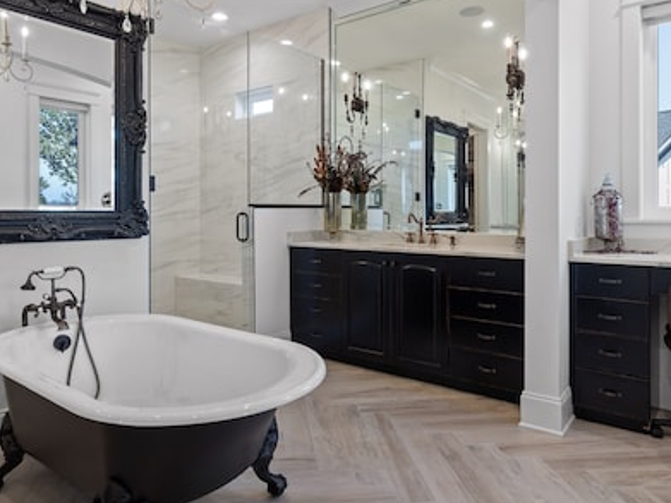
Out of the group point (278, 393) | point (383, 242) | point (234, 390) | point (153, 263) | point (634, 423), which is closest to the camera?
point (278, 393)

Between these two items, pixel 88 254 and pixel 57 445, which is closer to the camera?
pixel 57 445

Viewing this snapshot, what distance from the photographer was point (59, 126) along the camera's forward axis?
2761 mm

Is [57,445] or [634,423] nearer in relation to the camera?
[57,445]

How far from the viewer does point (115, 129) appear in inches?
115

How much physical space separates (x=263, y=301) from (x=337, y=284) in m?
0.65

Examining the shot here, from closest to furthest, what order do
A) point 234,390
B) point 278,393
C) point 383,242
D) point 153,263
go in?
point 278,393 < point 234,390 < point 383,242 < point 153,263

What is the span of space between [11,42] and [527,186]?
2.75m

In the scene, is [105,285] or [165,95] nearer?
[105,285]

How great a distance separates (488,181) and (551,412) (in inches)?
64.5

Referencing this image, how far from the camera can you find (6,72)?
2501 millimetres

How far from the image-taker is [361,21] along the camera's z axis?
4.22 m

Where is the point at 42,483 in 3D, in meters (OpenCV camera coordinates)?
(-1.23, 0.97, 2.23)

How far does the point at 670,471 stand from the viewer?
7.74 feet

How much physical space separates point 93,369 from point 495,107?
2.99 meters

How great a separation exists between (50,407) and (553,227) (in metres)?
2.39

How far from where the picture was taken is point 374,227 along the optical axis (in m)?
4.34

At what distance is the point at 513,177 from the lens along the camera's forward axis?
3570mm

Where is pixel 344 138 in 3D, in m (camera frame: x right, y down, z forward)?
(0.07, -0.98, 4.42)

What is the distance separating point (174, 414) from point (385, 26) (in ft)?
11.8

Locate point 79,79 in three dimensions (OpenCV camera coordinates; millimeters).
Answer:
(-1419, -954, 2806)

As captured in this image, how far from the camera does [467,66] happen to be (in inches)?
147

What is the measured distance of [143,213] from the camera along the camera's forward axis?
3068 millimetres
